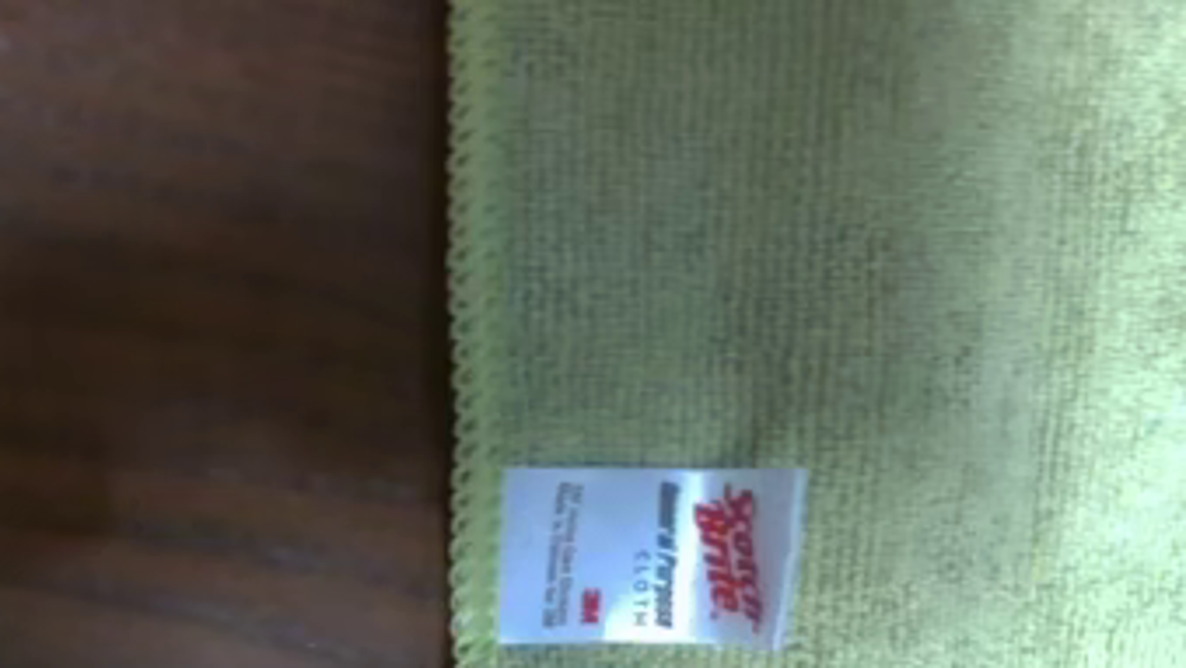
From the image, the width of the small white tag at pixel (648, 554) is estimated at 0.02 meters.
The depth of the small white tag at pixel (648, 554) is 0.14 meters.
